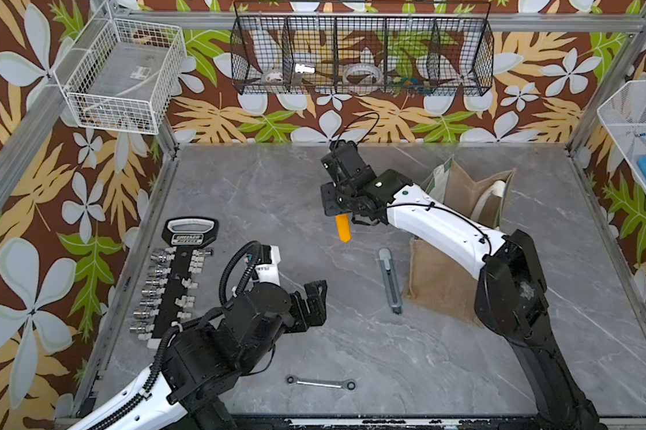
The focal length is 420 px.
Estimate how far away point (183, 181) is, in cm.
114.8
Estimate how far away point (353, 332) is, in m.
0.892
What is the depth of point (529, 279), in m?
0.589
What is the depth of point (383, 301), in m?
0.932
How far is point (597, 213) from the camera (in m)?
1.131
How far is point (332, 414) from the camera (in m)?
0.803
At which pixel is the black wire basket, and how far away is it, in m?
(394, 48), 0.982 m
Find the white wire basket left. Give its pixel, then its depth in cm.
(119, 74), 86.1 cm
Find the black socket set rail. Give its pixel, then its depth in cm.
(165, 292), 93.3 cm
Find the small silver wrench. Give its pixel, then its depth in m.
(348, 384), 0.821 m
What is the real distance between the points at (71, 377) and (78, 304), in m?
0.144
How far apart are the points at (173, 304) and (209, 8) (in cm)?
65.0
